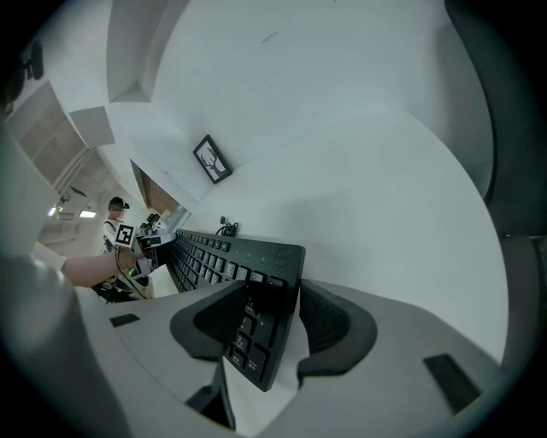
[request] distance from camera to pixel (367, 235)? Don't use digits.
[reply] One hundred twelve millimetres.
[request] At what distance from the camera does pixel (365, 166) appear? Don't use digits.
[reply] One hundred fifty-five millimetres.
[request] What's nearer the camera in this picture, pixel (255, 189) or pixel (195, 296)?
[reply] Pixel (195, 296).
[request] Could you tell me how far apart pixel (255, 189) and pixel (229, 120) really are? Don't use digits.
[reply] Three hundred millimetres.
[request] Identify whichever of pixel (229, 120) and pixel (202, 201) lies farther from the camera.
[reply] Pixel (202, 201).
